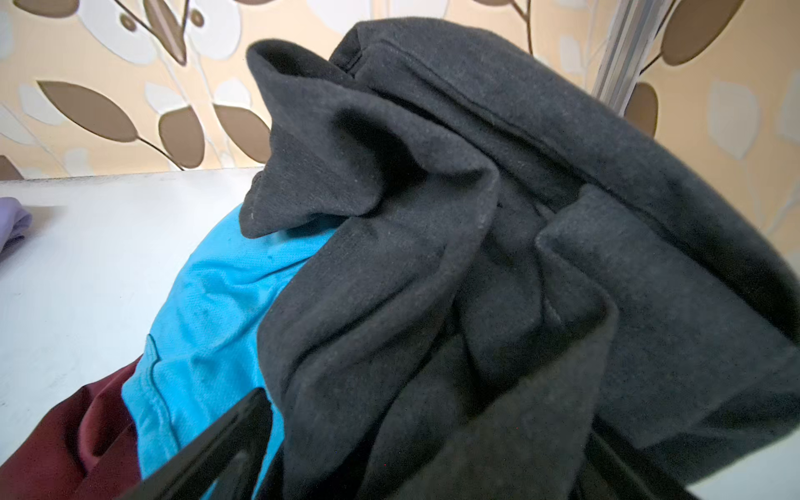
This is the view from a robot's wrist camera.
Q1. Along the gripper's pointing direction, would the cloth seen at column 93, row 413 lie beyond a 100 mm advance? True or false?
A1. false

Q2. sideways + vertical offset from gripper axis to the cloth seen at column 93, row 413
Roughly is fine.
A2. left: 0.18 m and down: 0.07 m

